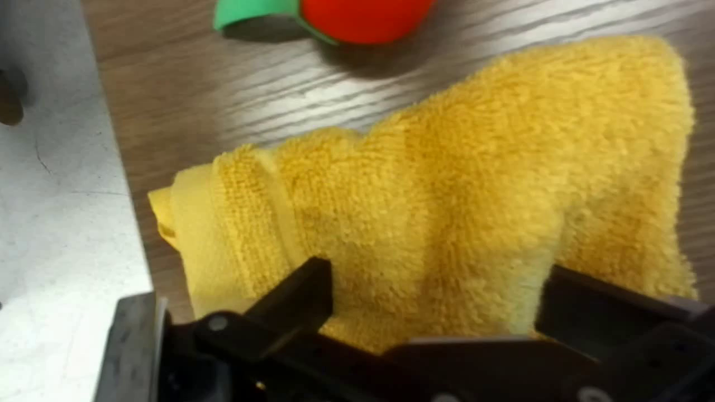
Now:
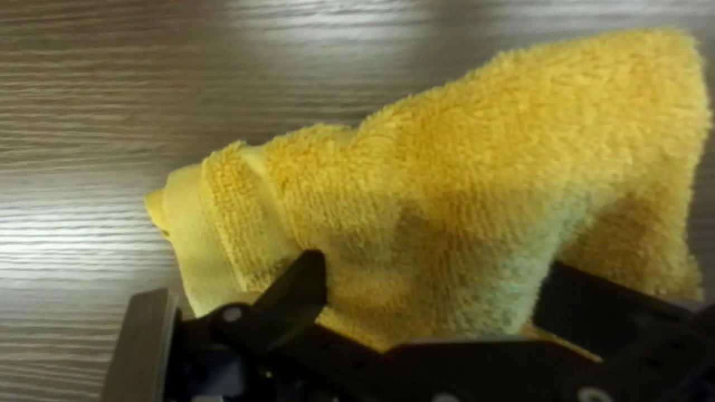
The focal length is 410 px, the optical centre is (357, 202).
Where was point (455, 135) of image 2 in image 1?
moved
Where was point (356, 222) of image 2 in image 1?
moved
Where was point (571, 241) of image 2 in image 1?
moved
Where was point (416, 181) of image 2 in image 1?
moved
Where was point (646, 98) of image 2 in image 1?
moved
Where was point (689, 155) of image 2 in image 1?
moved
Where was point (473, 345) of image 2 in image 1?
on the gripper
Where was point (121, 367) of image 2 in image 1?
on the gripper
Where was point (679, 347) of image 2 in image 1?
on the gripper
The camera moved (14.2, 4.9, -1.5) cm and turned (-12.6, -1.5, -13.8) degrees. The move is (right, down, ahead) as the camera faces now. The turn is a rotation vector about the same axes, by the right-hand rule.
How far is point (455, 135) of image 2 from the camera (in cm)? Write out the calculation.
Match in image 1: it moved, so can't triangulate
Estimated depth ≈ 11.3 cm
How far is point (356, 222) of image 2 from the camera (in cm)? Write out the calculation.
Match in image 1: it moved, so can't triangulate
Estimated depth ≈ 12.3 cm
